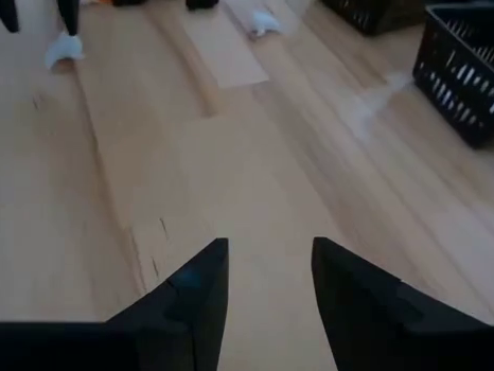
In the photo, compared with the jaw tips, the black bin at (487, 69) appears higher.
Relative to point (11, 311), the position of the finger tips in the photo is higher.
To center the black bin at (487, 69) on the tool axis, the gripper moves 15 cm right and 5 cm up.
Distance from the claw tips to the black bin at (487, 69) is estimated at 21 cm.
